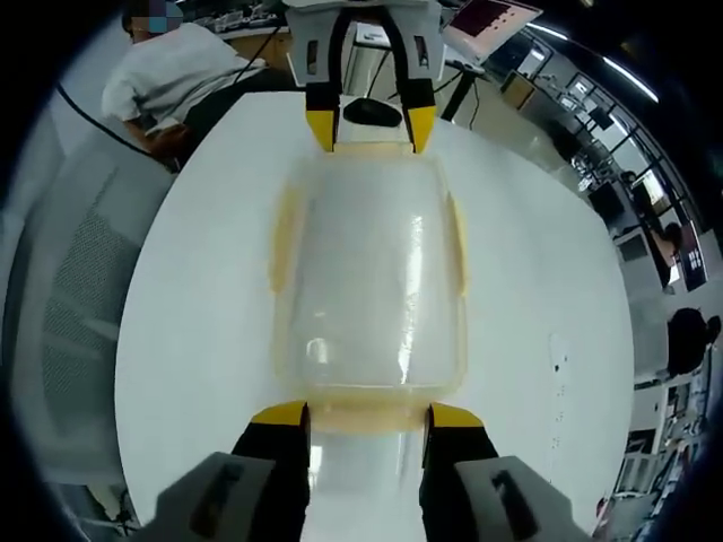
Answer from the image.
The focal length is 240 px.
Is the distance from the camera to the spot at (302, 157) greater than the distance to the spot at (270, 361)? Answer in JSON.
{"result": true}
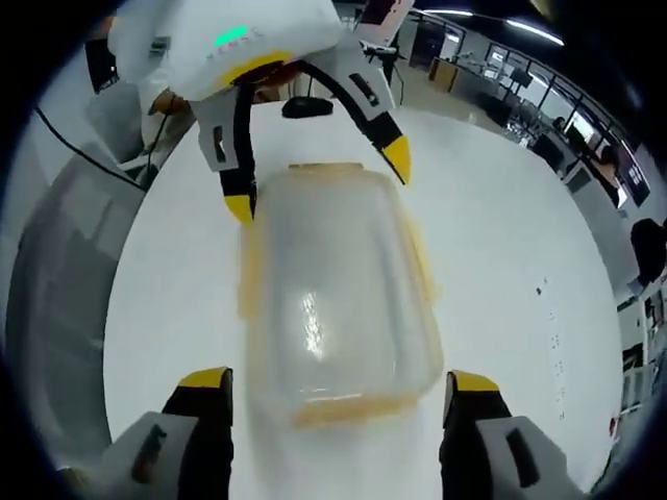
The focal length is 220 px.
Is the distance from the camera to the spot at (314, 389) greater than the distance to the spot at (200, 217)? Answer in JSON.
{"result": false}
